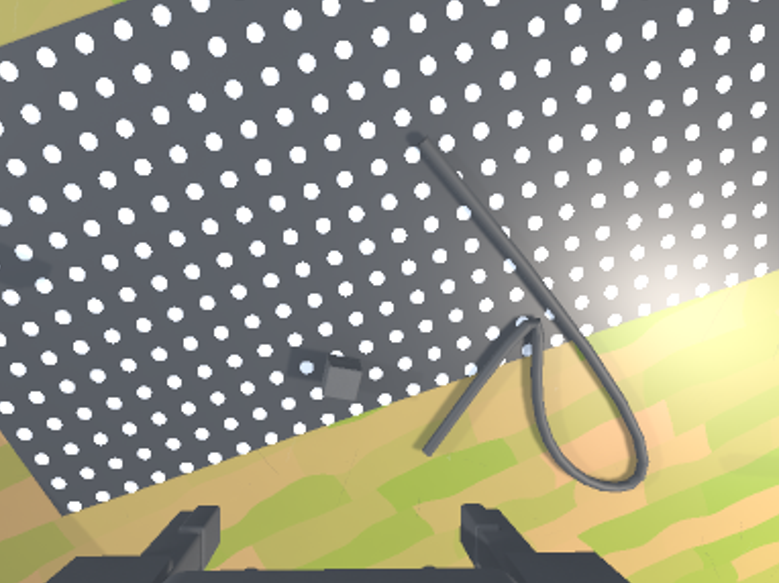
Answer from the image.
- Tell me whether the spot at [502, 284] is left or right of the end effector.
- Right.
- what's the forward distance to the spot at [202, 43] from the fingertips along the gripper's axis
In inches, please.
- Approximately 3 in.
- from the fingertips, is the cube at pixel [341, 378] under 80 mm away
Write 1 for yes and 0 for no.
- 0
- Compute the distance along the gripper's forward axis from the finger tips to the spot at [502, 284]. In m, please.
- Approximately 0.12 m.
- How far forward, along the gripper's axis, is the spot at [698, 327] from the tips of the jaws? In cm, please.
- Approximately 14 cm.
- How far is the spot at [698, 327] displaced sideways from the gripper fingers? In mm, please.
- Right: 216 mm.
